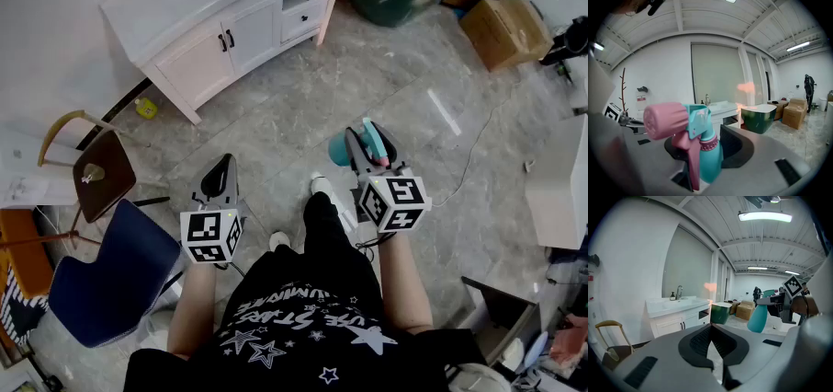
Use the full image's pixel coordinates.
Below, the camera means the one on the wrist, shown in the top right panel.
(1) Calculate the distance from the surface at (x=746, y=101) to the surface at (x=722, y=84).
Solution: 3.2 ft
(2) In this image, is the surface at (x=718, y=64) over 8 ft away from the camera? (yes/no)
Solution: No
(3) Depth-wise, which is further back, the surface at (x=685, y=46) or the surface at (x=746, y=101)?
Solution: The surface at (x=746, y=101)
